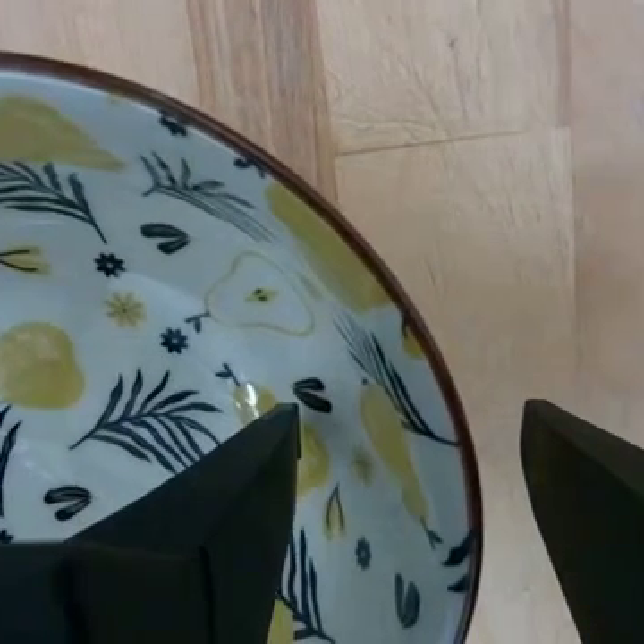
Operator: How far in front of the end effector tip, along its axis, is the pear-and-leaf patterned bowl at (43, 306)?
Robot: about 0.6 inches
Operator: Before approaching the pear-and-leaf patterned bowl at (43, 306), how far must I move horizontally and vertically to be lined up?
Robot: left by 2.8 inches / up by 0.7 inches
